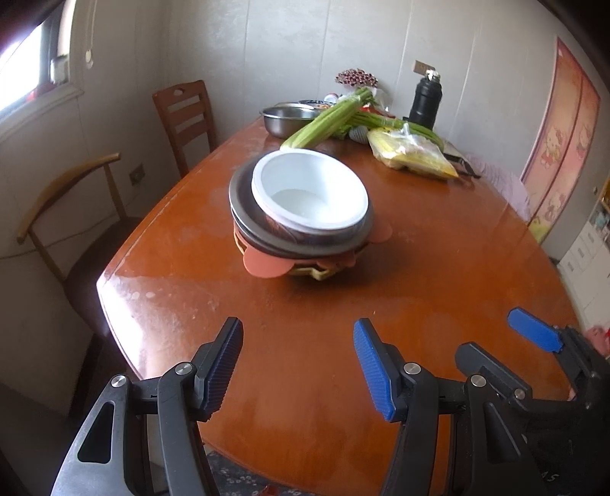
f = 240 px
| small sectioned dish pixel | No small sectioned dish visible. |
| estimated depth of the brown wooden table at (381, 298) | 22.8 cm. |
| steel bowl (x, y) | (286, 120) |
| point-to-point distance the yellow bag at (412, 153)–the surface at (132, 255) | 53.9 cm. |
